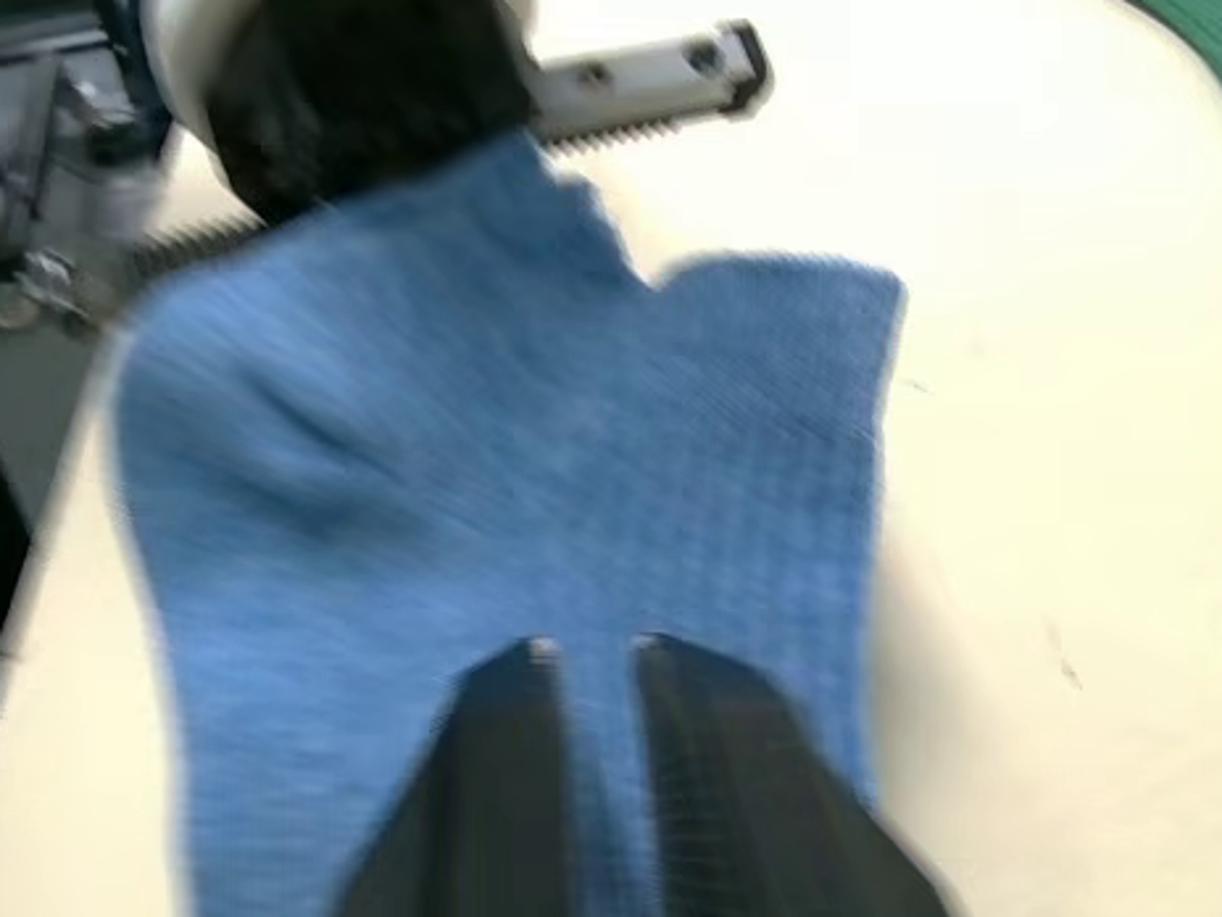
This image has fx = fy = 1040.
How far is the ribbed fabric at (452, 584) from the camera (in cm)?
13.9
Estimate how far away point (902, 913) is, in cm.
6.6
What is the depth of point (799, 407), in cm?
13.4
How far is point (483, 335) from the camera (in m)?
0.149
